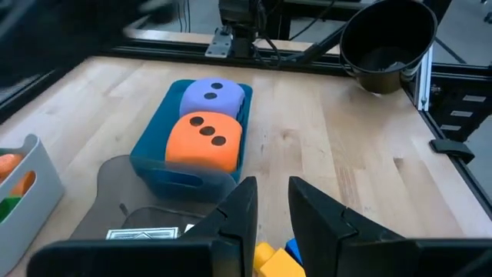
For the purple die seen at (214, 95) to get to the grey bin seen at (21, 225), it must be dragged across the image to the left.
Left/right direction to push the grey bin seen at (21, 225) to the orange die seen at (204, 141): right.
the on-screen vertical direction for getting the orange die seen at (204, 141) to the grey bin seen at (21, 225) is down
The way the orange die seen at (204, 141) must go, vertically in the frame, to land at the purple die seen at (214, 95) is up.
